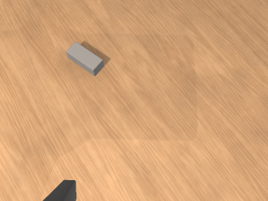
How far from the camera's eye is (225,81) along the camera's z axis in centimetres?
53.4

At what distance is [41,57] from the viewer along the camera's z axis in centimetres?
55.3

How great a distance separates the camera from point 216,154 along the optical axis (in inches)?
19.28

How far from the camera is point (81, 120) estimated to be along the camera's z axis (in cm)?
51.2

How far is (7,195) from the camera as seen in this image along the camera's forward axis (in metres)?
0.47

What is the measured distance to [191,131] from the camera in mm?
503

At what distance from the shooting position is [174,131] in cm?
50.4

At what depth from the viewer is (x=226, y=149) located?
1.614ft
